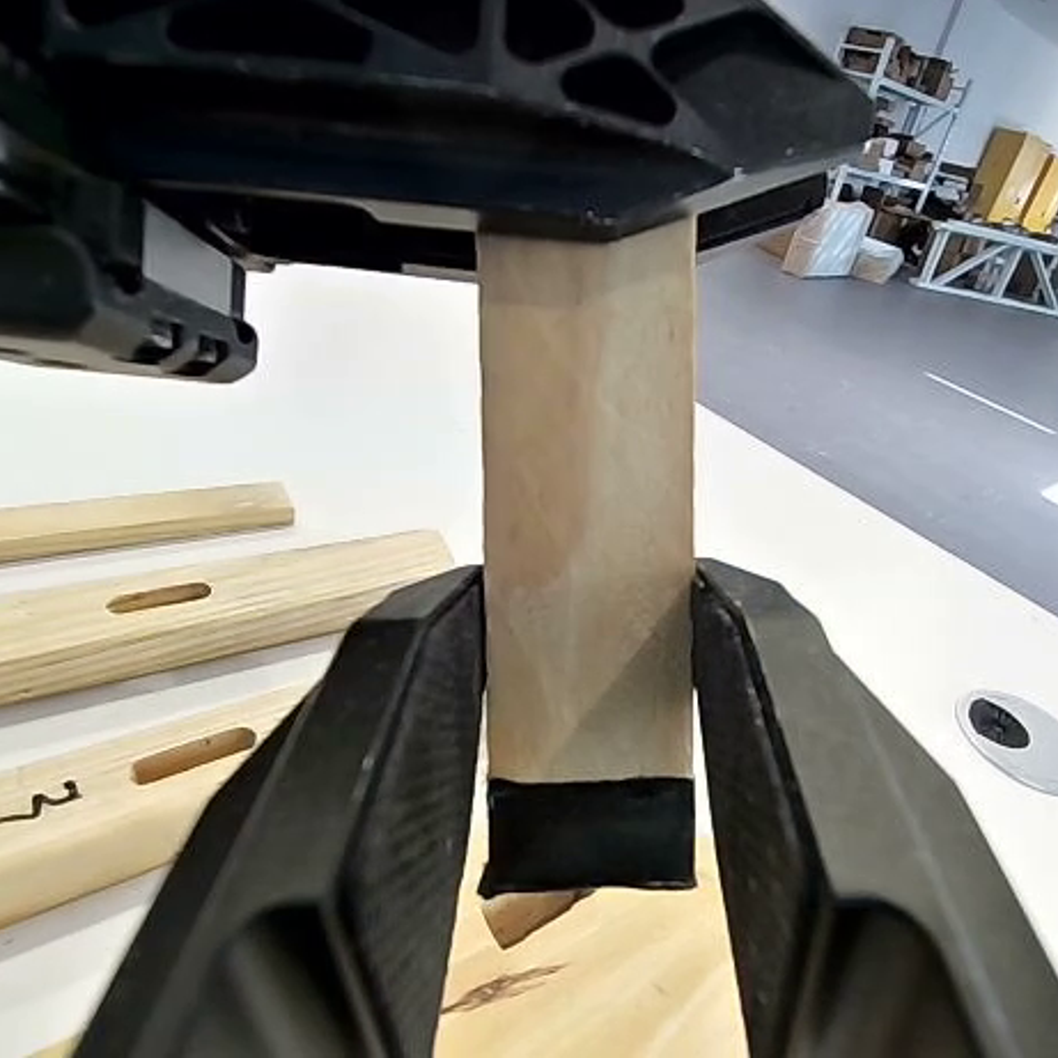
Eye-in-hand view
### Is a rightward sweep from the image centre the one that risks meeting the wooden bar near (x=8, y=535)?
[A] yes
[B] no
[B] no

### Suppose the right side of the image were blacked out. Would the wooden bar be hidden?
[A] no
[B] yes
[A] no

